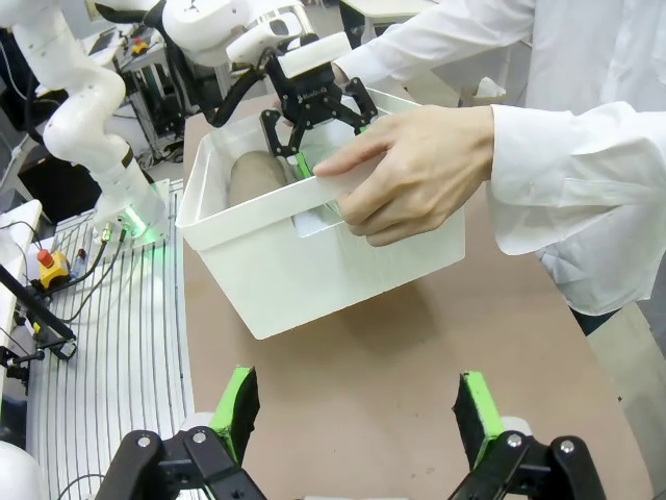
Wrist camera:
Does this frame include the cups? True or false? False.
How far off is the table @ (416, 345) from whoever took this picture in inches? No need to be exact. Roughly 20 inches.
